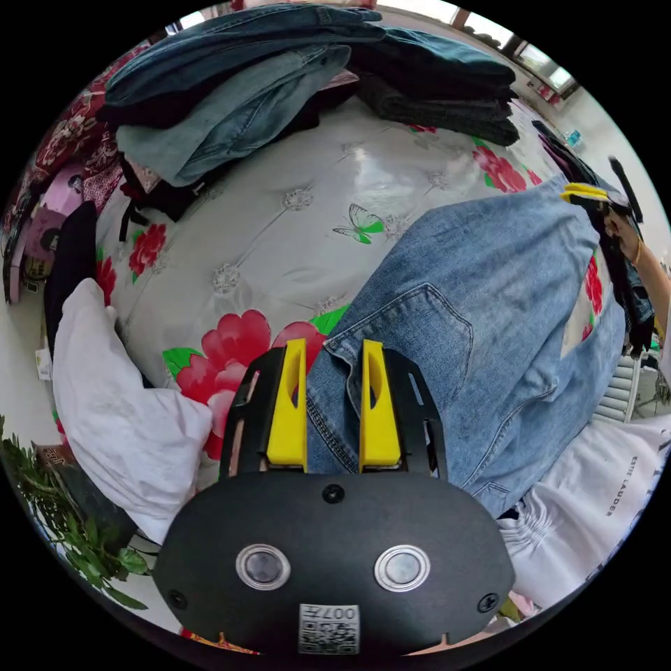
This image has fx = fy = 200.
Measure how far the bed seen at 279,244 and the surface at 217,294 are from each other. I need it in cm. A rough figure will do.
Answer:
Measured point to point, the bed seen at 279,244 and the surface at 217,294 are 10 cm apart.
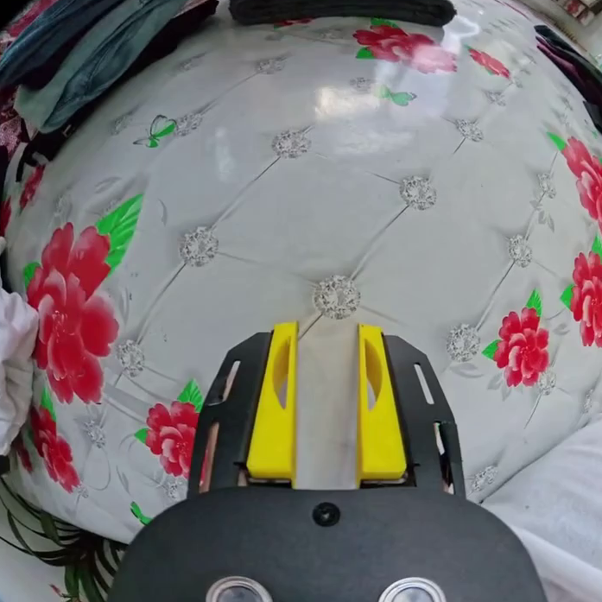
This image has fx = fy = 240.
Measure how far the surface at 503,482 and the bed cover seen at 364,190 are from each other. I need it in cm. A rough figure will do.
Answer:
Measured point to point, the surface at 503,482 and the bed cover seen at 364,190 are 35 cm apart.
